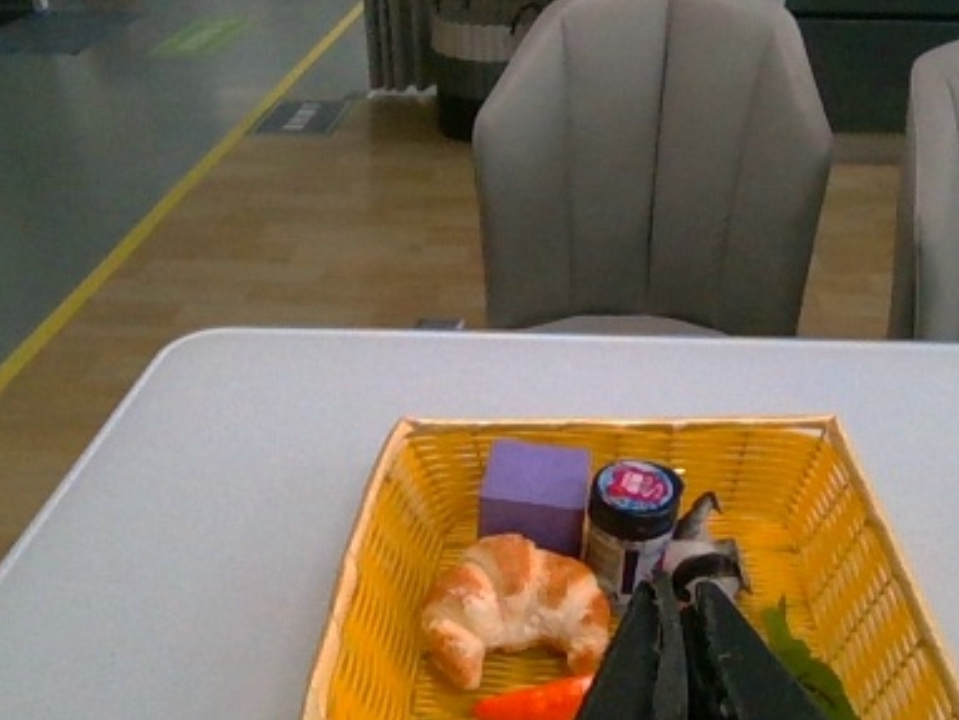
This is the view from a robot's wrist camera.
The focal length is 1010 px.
Q1. What gripper opening do I need for the purple block? In centimetres, please.
A1. I'd put it at 5.7 centimetres.

Q2. How far is the purple block from where the picture was taken? In centimetres, please.
A2. 54.8 centimetres from the camera.

